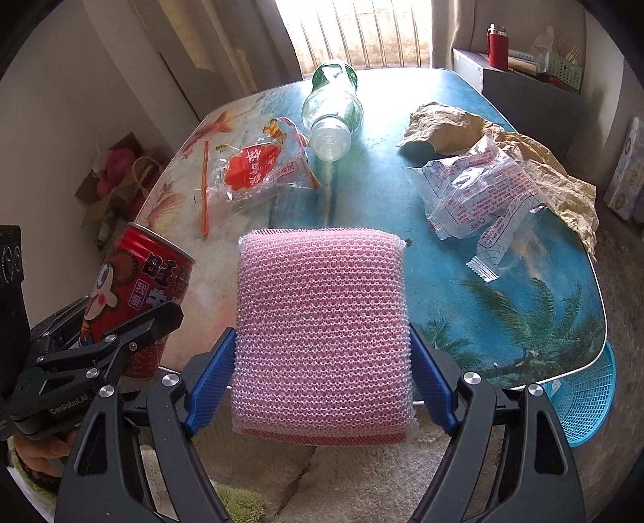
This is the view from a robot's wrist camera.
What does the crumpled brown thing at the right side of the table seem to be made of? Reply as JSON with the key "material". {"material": "paper"}
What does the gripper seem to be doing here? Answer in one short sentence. It seems to be picking up or placing a pink sponge at the edge of a cluttered table.
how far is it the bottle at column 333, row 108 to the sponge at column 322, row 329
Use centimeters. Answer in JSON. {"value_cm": 22.4}
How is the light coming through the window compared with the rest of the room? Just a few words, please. Very bright, nearly washed out
